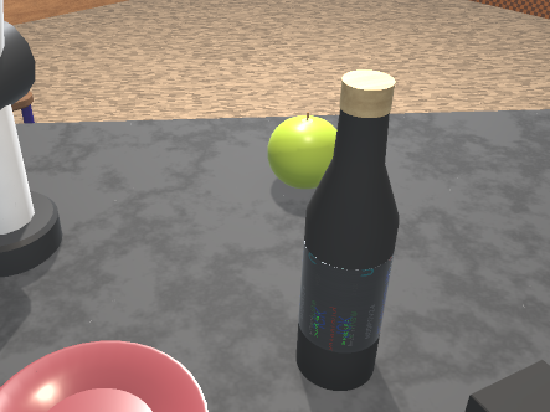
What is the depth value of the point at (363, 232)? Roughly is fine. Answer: approx. 383 millimeters
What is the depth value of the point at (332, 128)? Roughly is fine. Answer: approx. 661 millimeters
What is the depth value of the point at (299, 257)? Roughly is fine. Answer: approx. 589 millimeters
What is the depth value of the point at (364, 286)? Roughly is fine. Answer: approx. 405 millimeters
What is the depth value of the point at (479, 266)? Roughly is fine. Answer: approx. 588 millimeters
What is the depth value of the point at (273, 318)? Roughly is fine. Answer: approx. 520 millimeters
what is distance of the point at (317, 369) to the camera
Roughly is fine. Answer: approx. 455 millimeters
